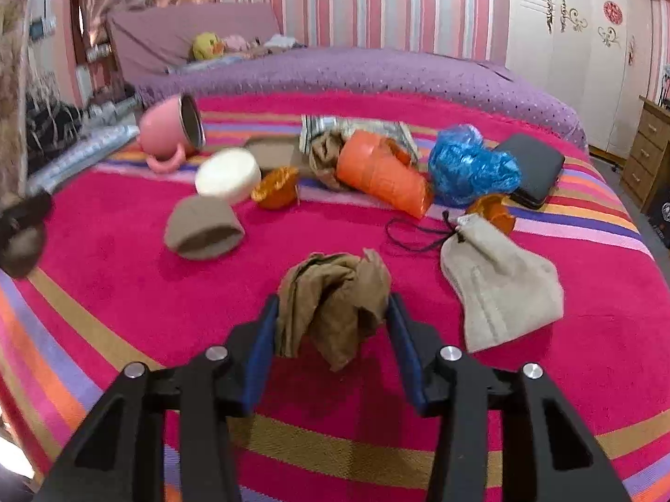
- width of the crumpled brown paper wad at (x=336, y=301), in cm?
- 4.1 cm
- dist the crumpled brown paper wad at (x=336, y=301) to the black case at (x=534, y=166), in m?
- 0.270 m
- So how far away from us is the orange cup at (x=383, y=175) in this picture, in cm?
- 20.2 cm
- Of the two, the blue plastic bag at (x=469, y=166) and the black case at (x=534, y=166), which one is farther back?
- The black case
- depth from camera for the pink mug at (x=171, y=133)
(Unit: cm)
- 27.6 cm
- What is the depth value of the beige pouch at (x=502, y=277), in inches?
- 5.3 in
